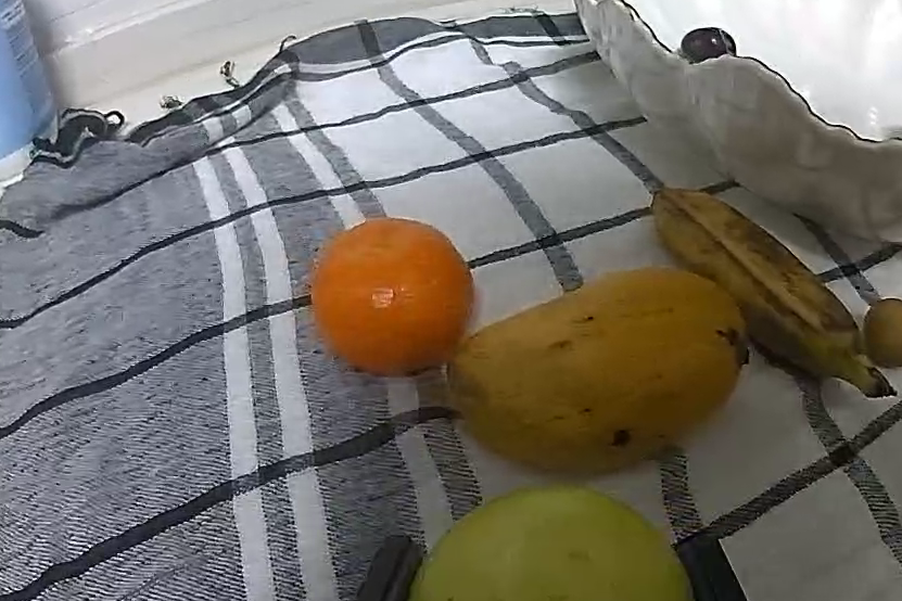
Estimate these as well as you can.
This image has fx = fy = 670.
**Would pushing the mango to the left, as seen from the camera, move it toward the spotted banana?**
no

**If the spotted banana were shoved straight away from the tangerine @ 391,293, which way would it slide in the camera's view, left or right?**
right

**Suppose something hits the small brown fruit @ 896,331 on the side opposite the mango. Does the small brown fruit @ 896,331 move right or left in the image?**
left

**Would you be wrong to say the checked cloth @ 123,405 is in neither the centre nor the left of the picture?**
yes

**To centre the small brown fruit @ 896,331 by trimming the frame, which side should I trim, right or left?**
left

